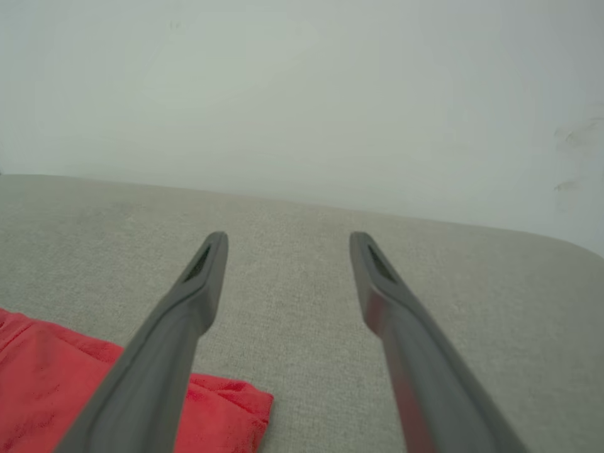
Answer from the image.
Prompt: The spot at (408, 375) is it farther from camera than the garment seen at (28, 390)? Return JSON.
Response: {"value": false}

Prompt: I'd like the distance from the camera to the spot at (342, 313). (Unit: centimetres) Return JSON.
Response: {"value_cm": 29.2}

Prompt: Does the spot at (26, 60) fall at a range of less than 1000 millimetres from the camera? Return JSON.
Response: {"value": true}

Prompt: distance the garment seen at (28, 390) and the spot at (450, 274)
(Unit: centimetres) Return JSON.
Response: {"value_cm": 38.5}

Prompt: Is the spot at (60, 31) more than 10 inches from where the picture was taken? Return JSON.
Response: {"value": true}

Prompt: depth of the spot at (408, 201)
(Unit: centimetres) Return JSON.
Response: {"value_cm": 65.2}

